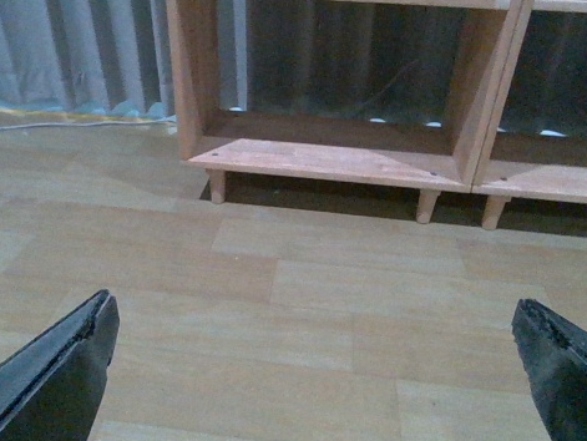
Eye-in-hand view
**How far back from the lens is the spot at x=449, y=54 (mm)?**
~1180 millimeters

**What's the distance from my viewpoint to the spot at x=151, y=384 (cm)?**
~71.2 centimeters

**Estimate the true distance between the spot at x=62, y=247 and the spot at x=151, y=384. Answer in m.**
~0.400 meters

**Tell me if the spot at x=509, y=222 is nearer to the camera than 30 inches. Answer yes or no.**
no

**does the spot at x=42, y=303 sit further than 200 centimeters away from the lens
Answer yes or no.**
no

